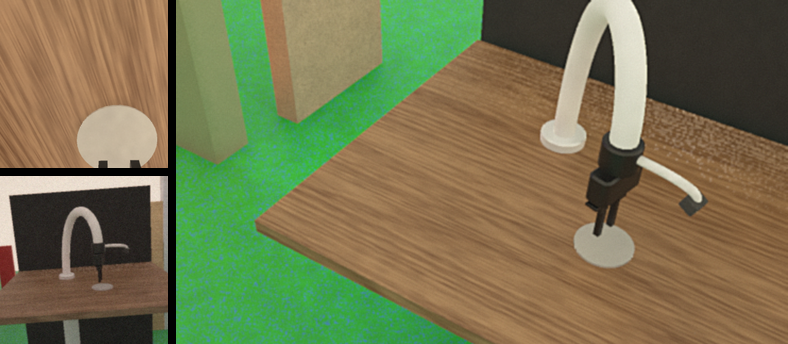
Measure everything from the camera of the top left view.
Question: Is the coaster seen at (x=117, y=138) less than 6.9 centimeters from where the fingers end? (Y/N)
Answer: Y.

